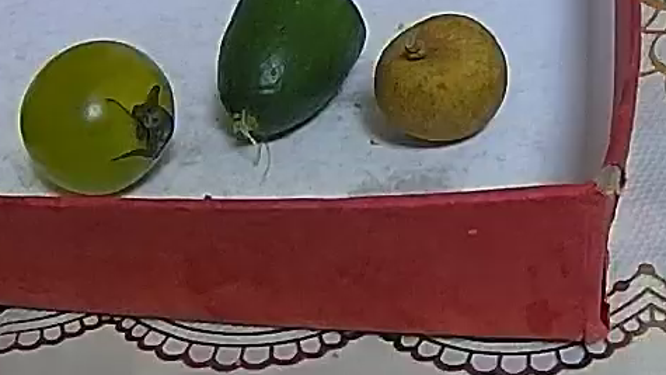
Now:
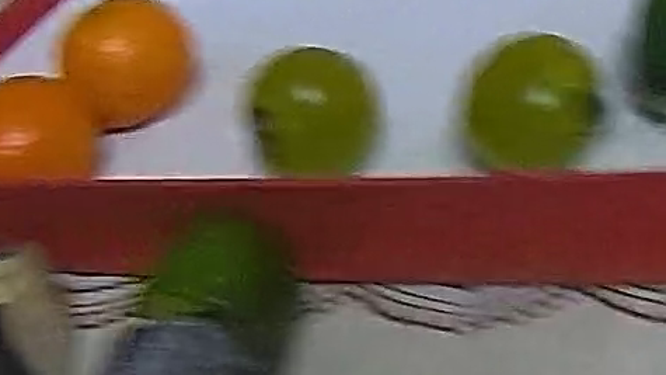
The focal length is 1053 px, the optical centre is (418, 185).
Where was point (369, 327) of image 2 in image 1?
out of view
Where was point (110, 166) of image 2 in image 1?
out of view
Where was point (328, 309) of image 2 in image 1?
out of view
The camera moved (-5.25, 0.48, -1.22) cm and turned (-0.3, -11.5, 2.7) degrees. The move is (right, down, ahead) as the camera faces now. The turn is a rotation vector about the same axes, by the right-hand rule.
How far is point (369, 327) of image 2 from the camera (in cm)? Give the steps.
Match in image 1: out of view, so can't triangulate
Estimated depth ≈ 22.4 cm
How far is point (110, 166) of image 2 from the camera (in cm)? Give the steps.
Match in image 1: out of view, so can't triangulate
Estimated depth ≈ 30.2 cm
